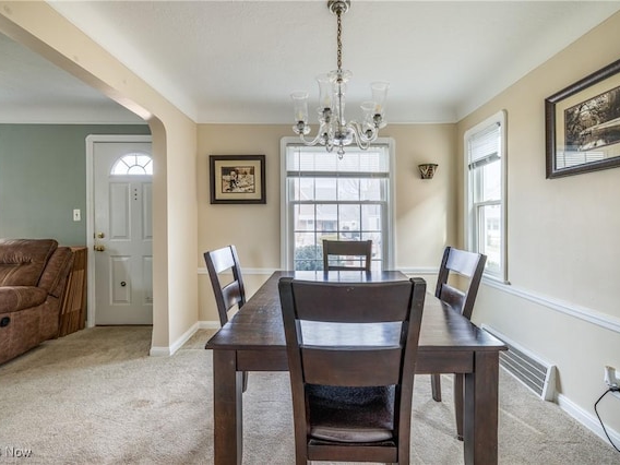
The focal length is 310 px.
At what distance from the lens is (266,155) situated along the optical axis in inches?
133

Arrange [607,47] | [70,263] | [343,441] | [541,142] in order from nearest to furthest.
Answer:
[343,441], [607,47], [541,142], [70,263]

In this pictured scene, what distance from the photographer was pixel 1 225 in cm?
347

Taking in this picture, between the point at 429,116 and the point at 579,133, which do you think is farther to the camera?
the point at 429,116

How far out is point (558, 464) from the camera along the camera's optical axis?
1.42 meters

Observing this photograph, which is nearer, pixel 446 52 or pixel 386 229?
pixel 446 52

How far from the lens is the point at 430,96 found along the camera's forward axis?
117 inches

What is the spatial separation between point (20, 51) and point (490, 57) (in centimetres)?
343

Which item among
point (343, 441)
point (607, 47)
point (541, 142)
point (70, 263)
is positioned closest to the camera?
point (343, 441)

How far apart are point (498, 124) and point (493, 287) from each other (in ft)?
4.57

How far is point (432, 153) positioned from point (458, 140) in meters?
0.30

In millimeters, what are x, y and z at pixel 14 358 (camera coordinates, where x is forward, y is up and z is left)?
(2704, -1081, 2526)

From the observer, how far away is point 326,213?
3.41 meters

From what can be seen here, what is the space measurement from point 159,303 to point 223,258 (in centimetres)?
129

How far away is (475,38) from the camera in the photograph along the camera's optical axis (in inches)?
78.2

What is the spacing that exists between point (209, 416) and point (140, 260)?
2232 mm

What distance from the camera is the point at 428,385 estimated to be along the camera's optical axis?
7.10ft

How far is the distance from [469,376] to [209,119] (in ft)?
11.0

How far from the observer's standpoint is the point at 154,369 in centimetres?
248

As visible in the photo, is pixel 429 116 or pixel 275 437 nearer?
pixel 275 437

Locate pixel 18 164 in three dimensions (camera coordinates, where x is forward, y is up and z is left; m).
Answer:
(3.47, 0.75, 3.20)

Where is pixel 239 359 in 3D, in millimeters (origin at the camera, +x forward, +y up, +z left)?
(1094, -452, 248)

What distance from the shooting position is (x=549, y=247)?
1982 millimetres
